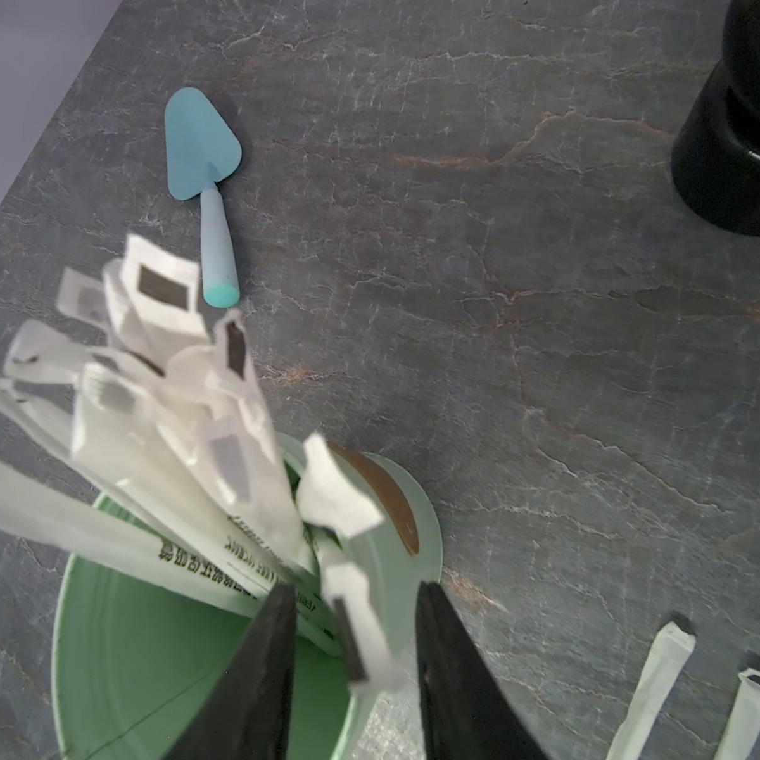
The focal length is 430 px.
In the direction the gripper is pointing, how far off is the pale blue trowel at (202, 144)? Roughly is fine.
approximately 34cm
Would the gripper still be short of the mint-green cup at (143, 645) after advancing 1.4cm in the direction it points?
yes
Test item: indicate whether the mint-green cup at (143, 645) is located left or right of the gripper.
left
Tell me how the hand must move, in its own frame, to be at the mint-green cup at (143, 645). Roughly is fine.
8cm to the left, then 7cm down, then 3cm forward
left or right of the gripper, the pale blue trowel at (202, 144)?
left
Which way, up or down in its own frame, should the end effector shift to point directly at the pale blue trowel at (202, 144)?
up
